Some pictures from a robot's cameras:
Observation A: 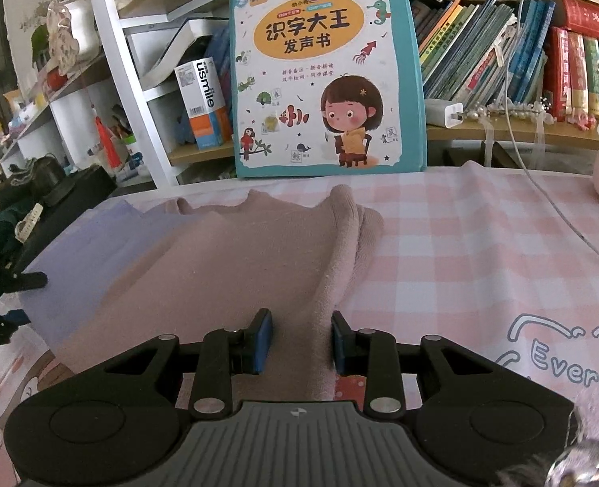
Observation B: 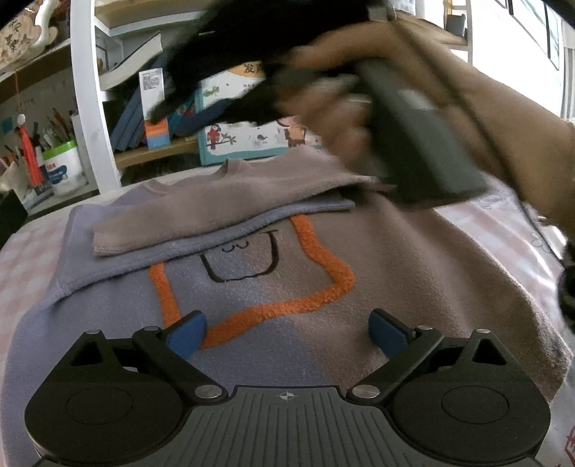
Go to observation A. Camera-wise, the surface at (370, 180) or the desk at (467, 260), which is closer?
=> the desk at (467, 260)
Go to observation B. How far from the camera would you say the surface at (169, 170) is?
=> approximately 43.9 centimeters
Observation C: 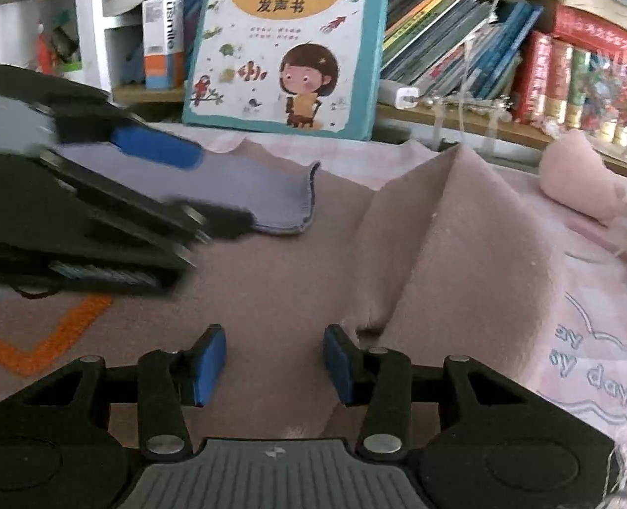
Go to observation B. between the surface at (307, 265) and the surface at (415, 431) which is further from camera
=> the surface at (307, 265)
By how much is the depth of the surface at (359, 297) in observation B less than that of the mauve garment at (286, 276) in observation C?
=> 3.3 centimeters
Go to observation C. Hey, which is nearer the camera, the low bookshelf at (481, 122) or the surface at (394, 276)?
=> the surface at (394, 276)
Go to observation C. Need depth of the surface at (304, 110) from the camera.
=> approximately 40.1 centimeters
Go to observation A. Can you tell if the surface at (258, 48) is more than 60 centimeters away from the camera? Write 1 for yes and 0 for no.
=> 0
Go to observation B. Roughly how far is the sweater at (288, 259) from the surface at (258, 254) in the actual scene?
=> approximately 2.3 centimeters
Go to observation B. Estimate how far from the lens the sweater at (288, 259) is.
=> approximately 20.0 centimeters
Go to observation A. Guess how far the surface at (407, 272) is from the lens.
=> approximately 18.9 centimeters
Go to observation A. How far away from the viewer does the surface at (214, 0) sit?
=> approximately 36.8 centimeters
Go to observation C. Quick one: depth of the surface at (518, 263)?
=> approximately 14.1 centimeters
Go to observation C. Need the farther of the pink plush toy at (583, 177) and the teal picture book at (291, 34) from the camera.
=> the teal picture book
